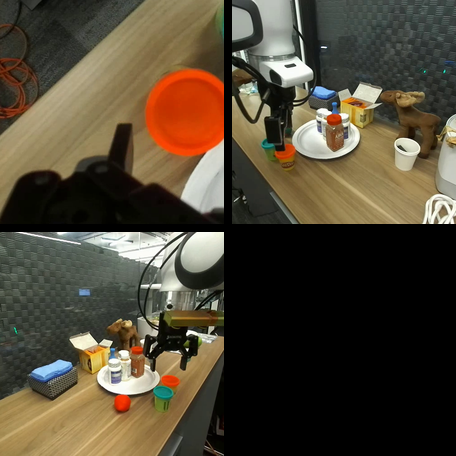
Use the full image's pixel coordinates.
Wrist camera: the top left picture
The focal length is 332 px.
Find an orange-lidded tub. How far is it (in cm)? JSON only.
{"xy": [189, 111], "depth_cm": 19.3}
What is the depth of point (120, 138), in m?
0.139
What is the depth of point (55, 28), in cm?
127.3
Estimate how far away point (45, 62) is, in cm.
130.4
